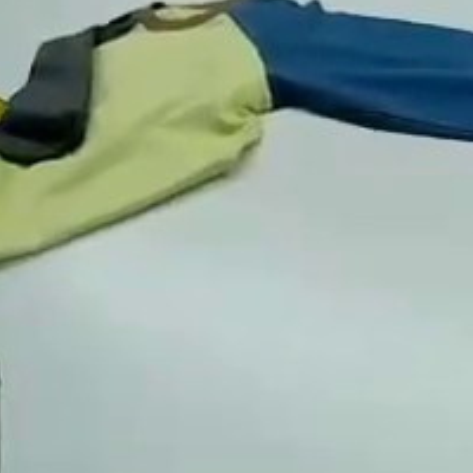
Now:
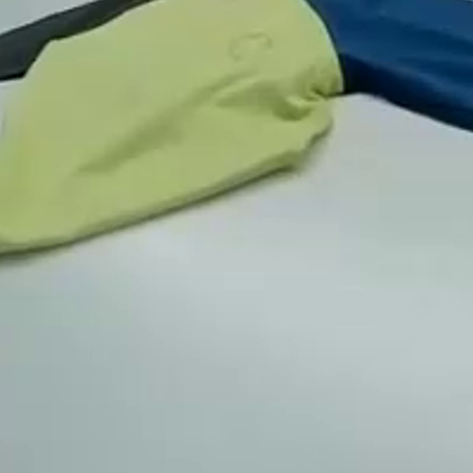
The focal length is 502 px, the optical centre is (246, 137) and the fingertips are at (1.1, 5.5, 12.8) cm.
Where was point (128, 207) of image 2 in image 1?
[88, 217]
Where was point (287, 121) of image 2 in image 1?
[222, 136]
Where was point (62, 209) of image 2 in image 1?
[33, 223]
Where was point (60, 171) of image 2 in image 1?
[31, 191]
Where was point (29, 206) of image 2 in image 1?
[5, 223]
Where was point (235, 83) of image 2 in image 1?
[179, 107]
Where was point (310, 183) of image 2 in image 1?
[245, 187]
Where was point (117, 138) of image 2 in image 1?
[79, 159]
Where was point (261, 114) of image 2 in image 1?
[200, 131]
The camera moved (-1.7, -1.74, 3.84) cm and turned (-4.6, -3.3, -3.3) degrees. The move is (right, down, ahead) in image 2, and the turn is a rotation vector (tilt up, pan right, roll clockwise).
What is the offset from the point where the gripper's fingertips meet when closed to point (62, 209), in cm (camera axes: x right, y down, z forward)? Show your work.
In image 1: (33, 223)
Lens distortion: too large to triangulate
Depth: about 27.6 cm
Right of the camera: about -10.7 cm
Down from the camera: about 4.2 cm
From the fingertips = (right, down, depth) - fingertips = (-10.7, 4.2, 27.6) - (1.1, 5.5, 12.8) = (-11.8, -1.3, 14.8) cm
If I closed now, would that point be between the fingertips? no
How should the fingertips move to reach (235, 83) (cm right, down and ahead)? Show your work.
In image 1: (179, 107)
Lens distortion: small
With the camera's turn undone = (179, 107) rotated by (4.6, 3.3, 3.3) degrees = (211, 64)
Shift in x = 211 - 235 = -24 px
Pixels from centre = 211 - 246 = -35 px
Depth = (focal length * move right - pixels from centre * move ahead) / shift = (502 * (-1.7) - (-35) * 3.84) / (-24) = (-853.4 - (-134.4)) / (-24) = -719 / (-24) = 30.0 cm
Right of the camera = (x - centre x) * depth / focal length = (235 - 246) * 30.0 / 502 = -0.7 cm
Down from the camera = (y - centre y) * depth / focal length = (83 - 137) * 30.0 / 502 = -3.2 cm
From the fingertips = (right, down, depth) - fingertips = (-0.7, -3.2, 30.0) - (1.1, 5.5, 12.8) = (-1.8, -8.7, 17.2) cm
If I closed now, would that point be between the fingertips? no
